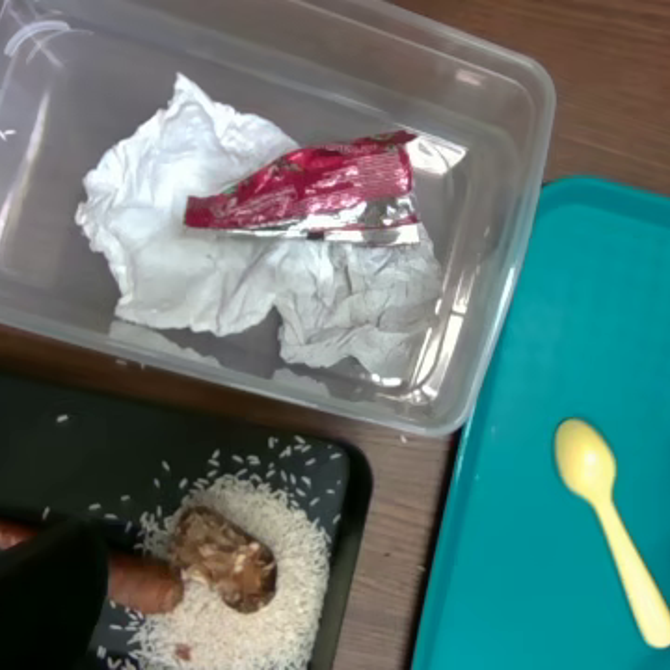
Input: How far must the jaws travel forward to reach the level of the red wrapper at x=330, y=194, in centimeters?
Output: 25.5 centimeters
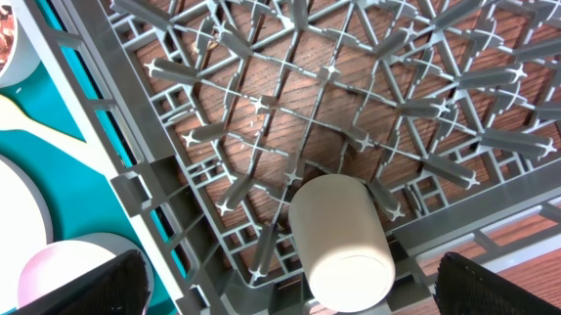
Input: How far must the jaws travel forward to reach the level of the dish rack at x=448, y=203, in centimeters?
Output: 17.3 centimeters
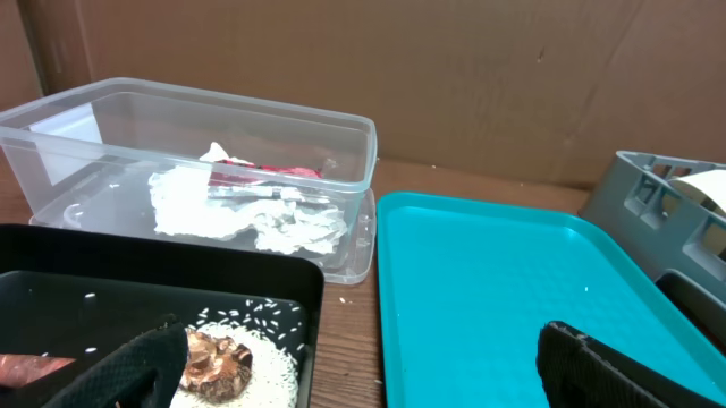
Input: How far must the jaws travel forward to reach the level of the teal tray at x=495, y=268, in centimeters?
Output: 26.0 centimeters
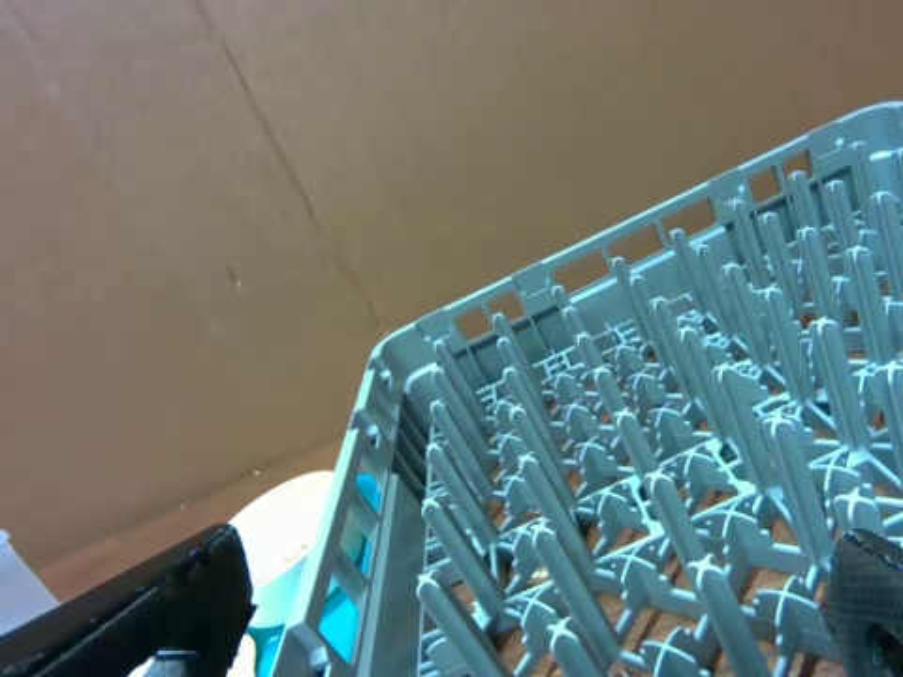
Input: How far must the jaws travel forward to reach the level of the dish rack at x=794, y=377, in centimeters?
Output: 25.1 centimeters
